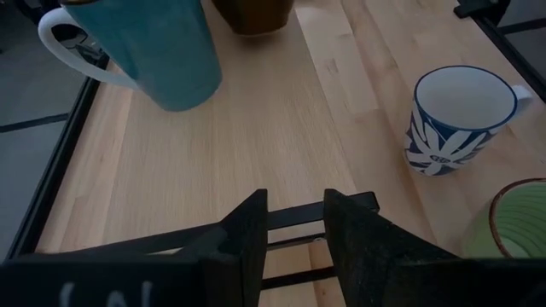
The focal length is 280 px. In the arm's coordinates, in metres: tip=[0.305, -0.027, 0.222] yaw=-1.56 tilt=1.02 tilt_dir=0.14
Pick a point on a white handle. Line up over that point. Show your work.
White handle: at (57, 17)
Spot straight below the gripper: (329, 304)
Offset right in the image ≈ -0.164 m
Offset up in the image ≈ 0.149 m
Image right, in the arm's axes = (cos(yaw), sin(yaw)) = (cos(-1.56), sin(-1.56)) = (0.011, -1.000)
Image up, in the arm's axes = (-sin(yaw), cos(yaw)) = (1.000, 0.011)
Move = offset right × image right + offset up × image up = -0.164 × (0.011, -1.000) + 0.149 × (1.000, 0.011) = (0.147, 0.166) m
Target = tip + move = (0.305, -0.027) + (0.147, 0.166) = (0.452, 0.139) m
Length of the move = √(0.147² + 0.166²) = 0.222 m
Lined up to begin with (within 0.02 m)? 0.222 ≥ 0.02, so no
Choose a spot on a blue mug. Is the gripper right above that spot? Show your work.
Blue mug: at (150, 33)
Spot straight below the gripper: (329, 304)
Offset right in the image ≈ -0.097 m
Offset up in the image ≈ 0.134 m
Image right, in the arm's axes = (cos(yaw), sin(yaw)) = (cos(-1.56), sin(-1.56)) = (0.011, -1.000)
Image up, in the arm's axes = (-sin(yaw), cos(yaw)) = (1.000, 0.011)
Move = offset right × image right + offset up × image up = -0.097 × (0.011, -1.000) + 0.134 × (1.000, 0.011) = (0.133, 0.098) m
Target = tip + move = (0.305, -0.027) + (0.133, 0.098) = (0.438, 0.071) m
Length of the move = √(0.133² + 0.098²) = 0.165 m
Lined up (within 0.02 m)? 0.165 ≥ 0.02, so no
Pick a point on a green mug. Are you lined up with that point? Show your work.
Green mug: at (516, 241)
Spot straight below the gripper: (329, 304)
Offset right in the image ≈ 0.192 m
Offset up in the image ≈ 0.047 m
Image right, in the arm's axes = (cos(yaw), sin(yaw)) = (cos(-1.56), sin(-1.56)) = (0.011, -1.000)
Image up, in the arm's axes = (-sin(yaw), cos(yaw)) = (1.000, 0.011)
Move = offset right × image right + offset up × image up = 0.192 × (0.011, -1.000) + 0.047 × (1.000, 0.011) = (0.049, -0.191) m
Target = tip + move = (0.305, -0.027) + (0.049, -0.191) = (0.354, -0.218) m
Length of the move = √(0.049² + (-0.191)²) = 0.197 m
Lined up (within 0.02 m)? 0.197 ≥ 0.02, so no
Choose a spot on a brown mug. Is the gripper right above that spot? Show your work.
Brown mug: at (257, 17)
Spot straight below the gripper: (329, 304)
Offset right in the image ≈ -0.031 m
Offset up in the image ≈ 0.202 m
Image right, in the arm's axes = (cos(yaw), sin(yaw)) = (cos(-1.56), sin(-1.56)) = (0.011, -1.000)
Image up, in the arm's axes = (-sin(yaw), cos(yaw)) = (1.000, 0.011)
Move = offset right × image right + offset up × image up = -0.031 × (0.011, -1.000) + 0.202 × (1.000, 0.011) = (0.202, 0.033) m
Target = tip + move = (0.305, -0.027) + (0.202, 0.033) = (0.507, 0.006) m
Length of the move = √(0.202² + 0.033²) = 0.205 m
Lined up (within 0.02 m)? 0.205 ≥ 0.02, so no
